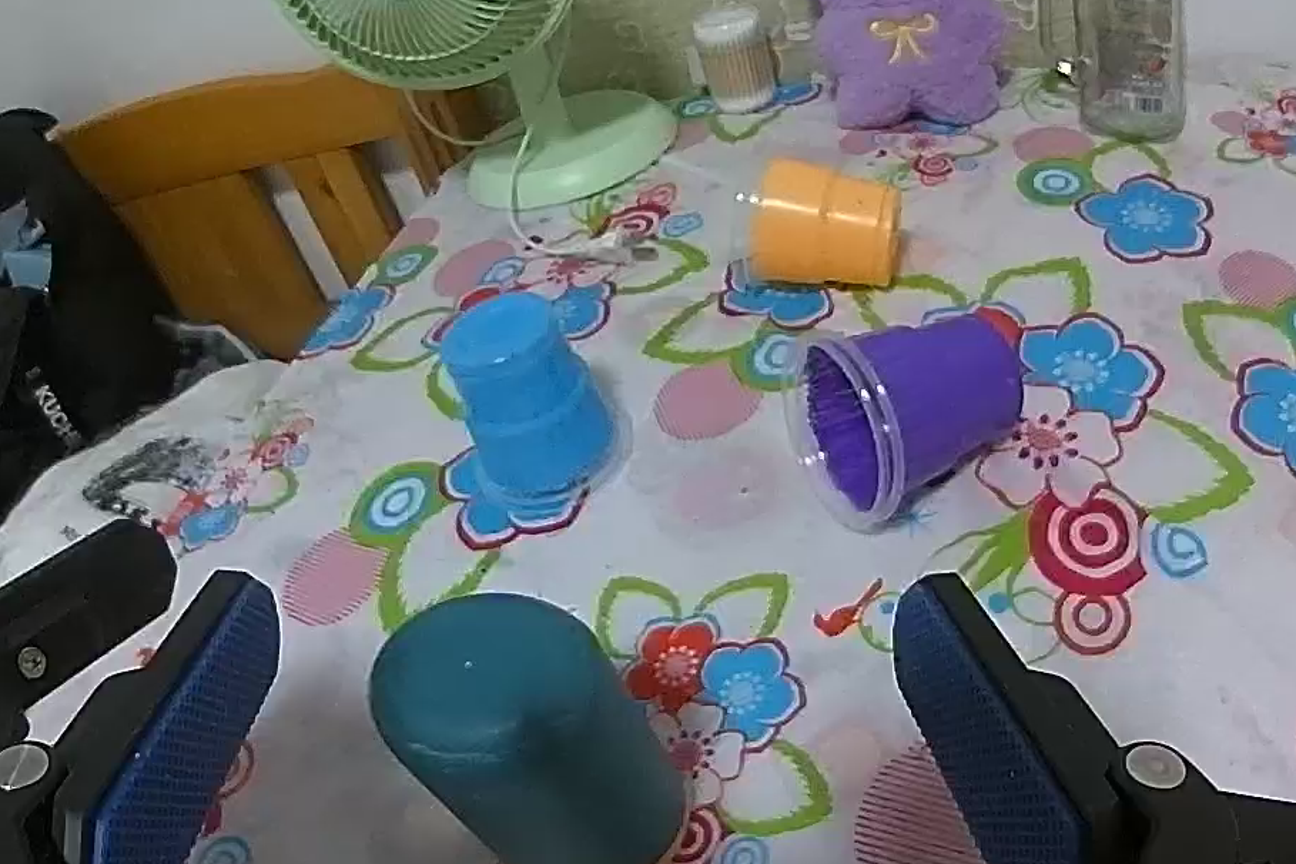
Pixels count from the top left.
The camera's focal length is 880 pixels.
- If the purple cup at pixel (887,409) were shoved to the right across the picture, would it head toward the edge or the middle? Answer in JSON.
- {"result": "the edge"}
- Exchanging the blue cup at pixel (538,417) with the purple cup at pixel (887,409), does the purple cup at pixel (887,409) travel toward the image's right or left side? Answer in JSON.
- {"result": "left"}
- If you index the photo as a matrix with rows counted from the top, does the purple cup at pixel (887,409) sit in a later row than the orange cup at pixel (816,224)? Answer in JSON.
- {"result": "yes"}
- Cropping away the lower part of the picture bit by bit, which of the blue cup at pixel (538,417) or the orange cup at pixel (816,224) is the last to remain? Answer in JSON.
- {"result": "the orange cup"}
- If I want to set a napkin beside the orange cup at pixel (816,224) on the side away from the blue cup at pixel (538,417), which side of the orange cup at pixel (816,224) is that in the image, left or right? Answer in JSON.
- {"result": "right"}
